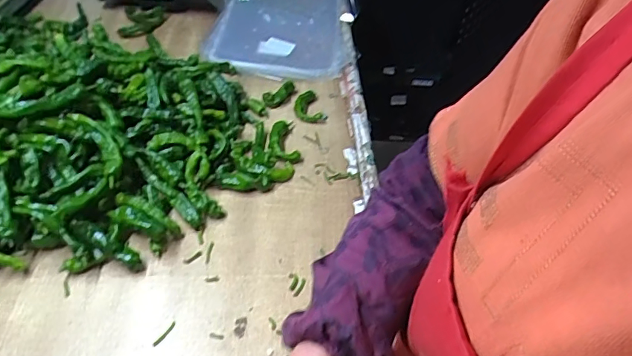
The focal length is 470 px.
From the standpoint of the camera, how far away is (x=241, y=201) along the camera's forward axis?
2.356ft

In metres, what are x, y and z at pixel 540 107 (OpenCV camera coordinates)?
(0.123, -0.039, 0.260)

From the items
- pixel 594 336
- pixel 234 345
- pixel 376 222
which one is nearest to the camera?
pixel 594 336

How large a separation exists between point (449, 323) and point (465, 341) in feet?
0.05

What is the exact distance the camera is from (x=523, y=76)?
288 millimetres

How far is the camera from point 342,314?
32.7 centimetres

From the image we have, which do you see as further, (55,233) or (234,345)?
(55,233)

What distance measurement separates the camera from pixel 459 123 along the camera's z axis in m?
0.36

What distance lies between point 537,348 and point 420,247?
0.16 m

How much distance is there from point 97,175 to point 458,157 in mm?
511

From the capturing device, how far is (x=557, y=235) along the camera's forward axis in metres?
0.23

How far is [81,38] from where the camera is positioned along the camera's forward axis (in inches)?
42.70

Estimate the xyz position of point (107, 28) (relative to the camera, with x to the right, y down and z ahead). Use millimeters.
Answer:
(-576, -412, 1303)

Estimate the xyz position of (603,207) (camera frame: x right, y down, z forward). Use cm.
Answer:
(12.6, 1.3, 20.6)

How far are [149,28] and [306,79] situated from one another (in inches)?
20.51

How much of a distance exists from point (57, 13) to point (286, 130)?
879mm

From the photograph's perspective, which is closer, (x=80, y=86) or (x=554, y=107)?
(x=554, y=107)

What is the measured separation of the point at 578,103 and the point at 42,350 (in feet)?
1.96

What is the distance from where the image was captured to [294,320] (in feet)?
1.10

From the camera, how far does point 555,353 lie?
0.697ft

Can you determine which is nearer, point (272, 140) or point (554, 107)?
point (554, 107)

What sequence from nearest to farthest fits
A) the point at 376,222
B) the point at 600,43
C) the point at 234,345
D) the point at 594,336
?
the point at 594,336
the point at 600,43
the point at 376,222
the point at 234,345

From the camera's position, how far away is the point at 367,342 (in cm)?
32.6
